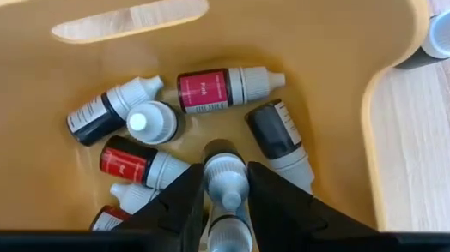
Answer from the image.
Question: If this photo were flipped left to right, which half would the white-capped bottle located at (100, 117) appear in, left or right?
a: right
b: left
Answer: a

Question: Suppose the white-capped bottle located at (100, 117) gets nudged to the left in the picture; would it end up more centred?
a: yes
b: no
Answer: b

